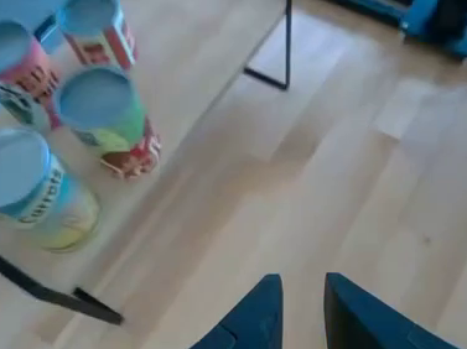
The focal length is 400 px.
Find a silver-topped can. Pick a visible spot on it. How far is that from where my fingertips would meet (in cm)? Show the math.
Where the fingertips would meet: pixel (299, 292), depth ≈ 11.0 cm
Silver-topped can: pixel (13, 180), depth ≈ 28.0 cm
Ahead = object depth - fingertip depth = 28.0 - 11.0 = 17.0 cm
Right of the fingertips ≈ -18.6 cm
Down from the fingertips ≈ -4.9 cm
Total distance = sqrt(ahead^2 + right^2 + down^2) = sqrt(17.0^2 + (-18.6)^2 + (-4.9)^2) = 25.7 cm
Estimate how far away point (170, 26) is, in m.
0.454
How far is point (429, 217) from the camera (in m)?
0.516
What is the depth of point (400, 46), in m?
0.624
